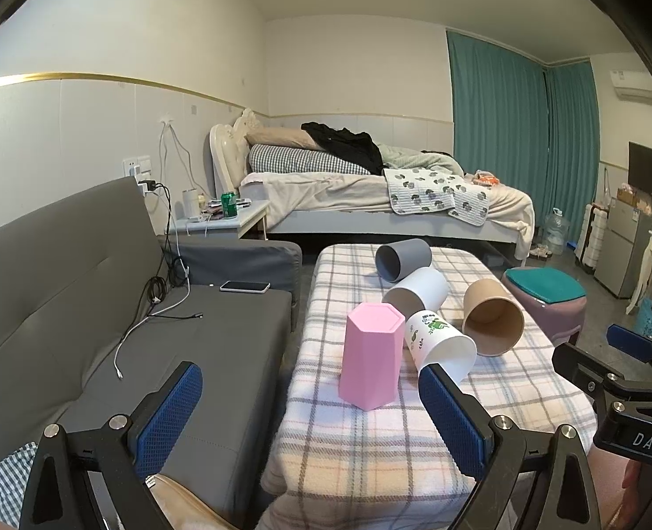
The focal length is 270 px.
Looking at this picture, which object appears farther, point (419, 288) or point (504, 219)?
point (504, 219)

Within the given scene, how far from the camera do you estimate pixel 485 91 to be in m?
2.384

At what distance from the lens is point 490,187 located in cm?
151.6

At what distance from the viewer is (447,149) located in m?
2.739

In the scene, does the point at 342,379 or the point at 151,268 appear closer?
the point at 342,379

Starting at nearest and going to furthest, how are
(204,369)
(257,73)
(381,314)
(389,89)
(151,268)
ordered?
(381,314)
(204,369)
(151,268)
(257,73)
(389,89)

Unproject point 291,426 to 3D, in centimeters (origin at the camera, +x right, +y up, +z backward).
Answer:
(-3.2, -15.4, -22.7)

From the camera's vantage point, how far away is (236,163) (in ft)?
5.235

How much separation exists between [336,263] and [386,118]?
2723 mm

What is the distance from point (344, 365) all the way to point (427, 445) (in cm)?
11.6

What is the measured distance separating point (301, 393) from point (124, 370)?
21.35 inches

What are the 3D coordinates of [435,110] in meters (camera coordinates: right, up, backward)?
(1.269, 1.789, -2.575)

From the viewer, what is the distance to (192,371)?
89 mm

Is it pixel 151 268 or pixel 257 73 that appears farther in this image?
pixel 257 73

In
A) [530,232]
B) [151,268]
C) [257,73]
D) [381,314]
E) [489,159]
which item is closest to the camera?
[381,314]

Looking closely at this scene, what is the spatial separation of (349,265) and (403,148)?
2093 mm

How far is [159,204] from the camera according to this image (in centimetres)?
103.0

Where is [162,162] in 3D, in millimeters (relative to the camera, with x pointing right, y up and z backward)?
(-737, 489, -1020)

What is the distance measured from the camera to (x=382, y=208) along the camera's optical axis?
5.098 ft

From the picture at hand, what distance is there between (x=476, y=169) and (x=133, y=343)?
3.526 metres

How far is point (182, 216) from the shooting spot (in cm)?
121.3

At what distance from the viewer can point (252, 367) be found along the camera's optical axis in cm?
56.4

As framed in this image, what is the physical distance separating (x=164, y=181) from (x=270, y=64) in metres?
2.354
